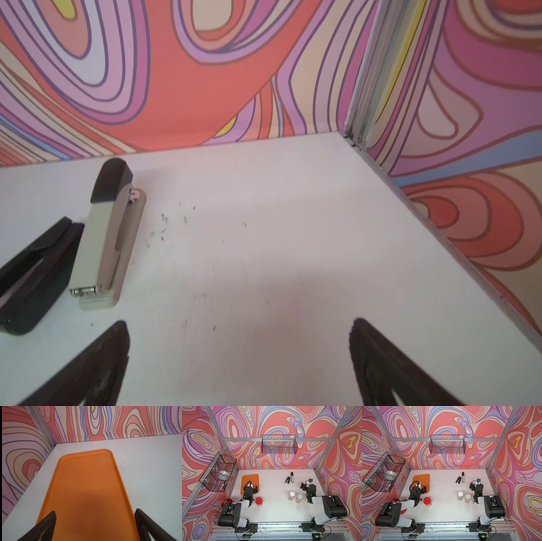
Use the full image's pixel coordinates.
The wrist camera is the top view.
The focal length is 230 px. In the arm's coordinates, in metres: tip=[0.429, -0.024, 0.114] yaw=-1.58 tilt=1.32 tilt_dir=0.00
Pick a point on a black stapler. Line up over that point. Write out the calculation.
Black stapler: pixel (22, 277)
Where the gripper would land: (244, 396)
Offset right in the picture ≈ -0.207 m
Offset up in the picture ≈ 0.076 m
Picture right, in the arm's axes = (cos(yaw), sin(yaw)) = (cos(-1.58), sin(-1.58)) = (-0.009, -1.000)
Picture up, in the arm's axes = (-sin(yaw), cos(yaw)) = (1.000, -0.009)
Move = offset right · picture right + offset up · picture up = -0.207 · (-0.009, -1.000) + 0.076 · (1.000, -0.009) = (0.078, 0.206) m
Target = tip + move = (0.429, -0.024) + (0.078, 0.206) = (0.507, 0.182) m
Length of the move = √(0.078² + 0.206²) = 0.220 m
Lined up before the move (within 0.02 m)? 0.220 ≥ 0.02, so no
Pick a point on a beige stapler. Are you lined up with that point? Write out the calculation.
Beige stapler: pixel (107, 242)
Where the gripper would land: (244, 396)
Offset right in the picture ≈ -0.132 m
Offset up in the picture ≈ 0.102 m
Picture right, in the arm's axes = (cos(yaw), sin(yaw)) = (cos(-1.58), sin(-1.58)) = (-0.009, -1.000)
Picture up, in the arm's axes = (-sin(yaw), cos(yaw)) = (1.000, -0.009)
Move = offset right · picture right + offset up · picture up = -0.132 · (-0.009, -1.000) + 0.102 · (1.000, -0.009) = (0.103, 0.131) m
Target = tip + move = (0.429, -0.024) + (0.103, 0.131) = (0.532, 0.107) m
Length of the move = √(0.103² + 0.131²) = 0.167 m
Lined up (within 0.02 m)? 0.167 ≥ 0.02, so no
